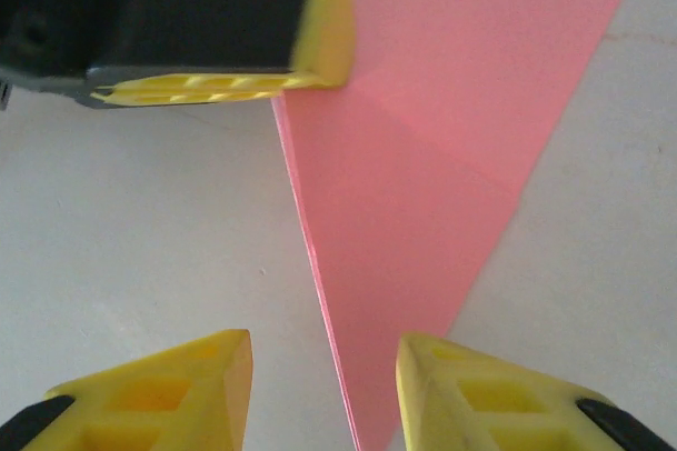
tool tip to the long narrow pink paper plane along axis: 98 mm
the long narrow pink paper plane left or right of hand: Right
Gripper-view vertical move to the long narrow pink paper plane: Up
